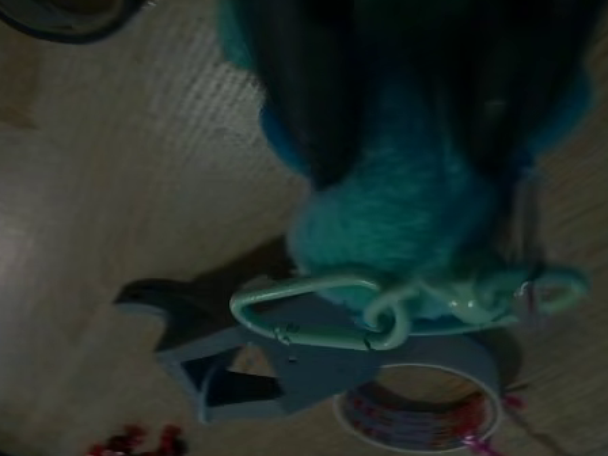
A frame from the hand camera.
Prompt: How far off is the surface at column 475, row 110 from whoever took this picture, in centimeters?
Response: 7.8

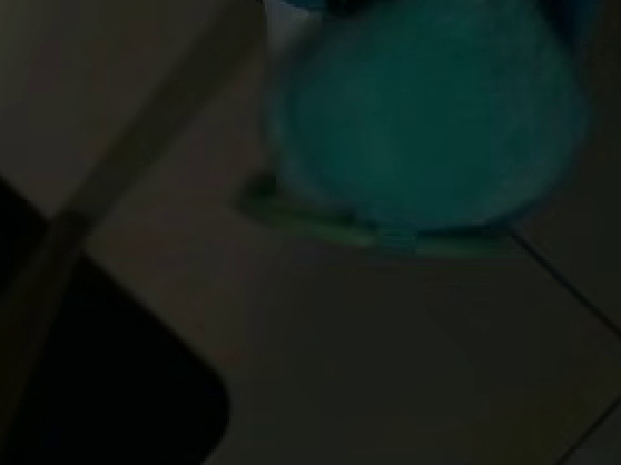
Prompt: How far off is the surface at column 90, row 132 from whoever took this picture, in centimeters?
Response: 67.5

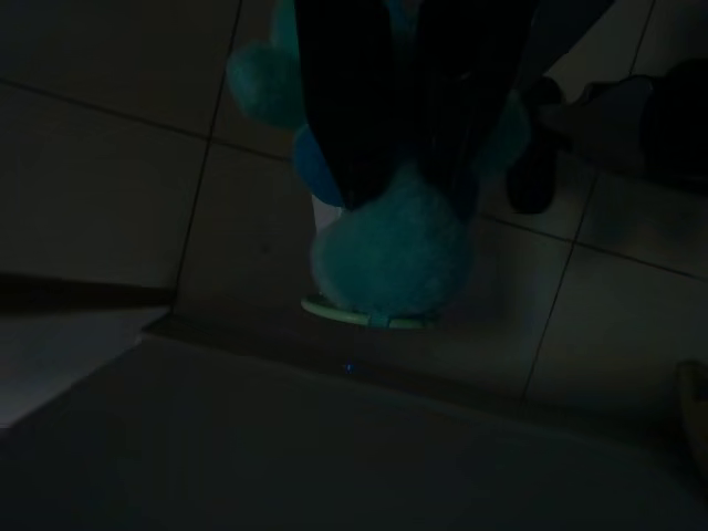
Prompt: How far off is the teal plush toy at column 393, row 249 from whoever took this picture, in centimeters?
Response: 8.8

